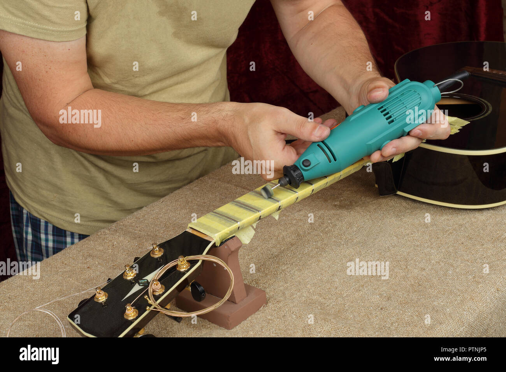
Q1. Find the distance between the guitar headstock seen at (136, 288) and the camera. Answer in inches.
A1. Its depth is about 30.6 inches.

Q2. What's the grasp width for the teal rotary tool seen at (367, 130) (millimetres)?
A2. It measures about 50 millimetres.

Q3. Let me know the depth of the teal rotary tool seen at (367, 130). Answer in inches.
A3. It's roughly 34.4 inches from the lens.

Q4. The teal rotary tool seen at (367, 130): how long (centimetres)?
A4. It's 25.7 centimetres long.

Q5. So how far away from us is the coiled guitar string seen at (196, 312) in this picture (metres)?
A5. That's 0.773 metres.

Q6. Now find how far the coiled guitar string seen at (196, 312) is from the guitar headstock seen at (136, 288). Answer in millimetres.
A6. Approximately 63 millimetres.

